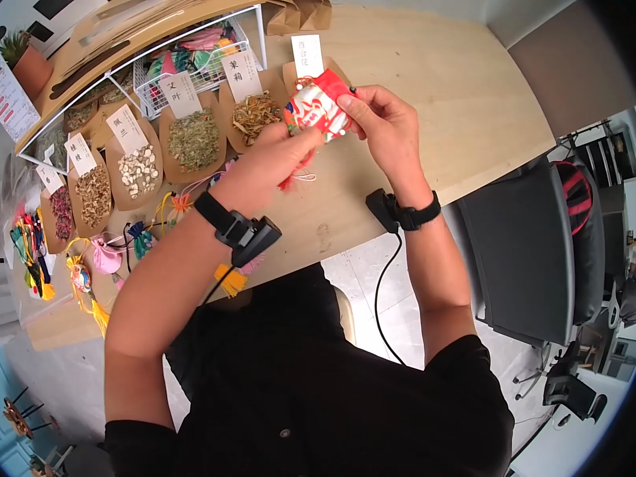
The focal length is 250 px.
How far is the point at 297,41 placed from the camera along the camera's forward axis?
0.35 metres

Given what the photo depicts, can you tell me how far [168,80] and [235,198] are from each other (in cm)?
27.8

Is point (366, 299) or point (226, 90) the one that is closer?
point (226, 90)

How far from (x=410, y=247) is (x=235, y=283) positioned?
28.0 cm

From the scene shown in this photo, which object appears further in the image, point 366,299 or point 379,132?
point 366,299

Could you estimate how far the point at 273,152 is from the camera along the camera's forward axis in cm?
24.2

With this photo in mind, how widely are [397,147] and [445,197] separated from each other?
0.27 m

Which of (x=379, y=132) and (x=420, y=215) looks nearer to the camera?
(x=379, y=132)

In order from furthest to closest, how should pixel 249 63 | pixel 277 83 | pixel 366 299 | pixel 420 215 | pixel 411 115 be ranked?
pixel 366 299 → pixel 277 83 → pixel 249 63 → pixel 420 215 → pixel 411 115

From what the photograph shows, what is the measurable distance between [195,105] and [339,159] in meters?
0.28

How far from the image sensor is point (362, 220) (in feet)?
1.38

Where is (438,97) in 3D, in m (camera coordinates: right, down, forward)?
(0.308, -0.336, 0.472)

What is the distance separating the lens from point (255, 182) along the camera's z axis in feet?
0.78

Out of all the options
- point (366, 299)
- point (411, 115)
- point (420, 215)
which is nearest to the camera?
point (411, 115)

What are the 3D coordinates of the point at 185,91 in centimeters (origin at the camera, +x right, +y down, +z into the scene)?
(-22.3, -25.6, 32.0)

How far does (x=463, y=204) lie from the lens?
1066mm

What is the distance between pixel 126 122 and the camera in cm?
31.7

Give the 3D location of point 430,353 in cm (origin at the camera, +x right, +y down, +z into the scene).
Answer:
(17.6, 17.5, 31.7)

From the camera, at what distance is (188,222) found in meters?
0.22

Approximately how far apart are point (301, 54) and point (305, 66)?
0.03m

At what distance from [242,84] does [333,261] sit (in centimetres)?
89.3

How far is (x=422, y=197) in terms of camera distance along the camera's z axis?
0.29 m

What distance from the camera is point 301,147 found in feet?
0.83
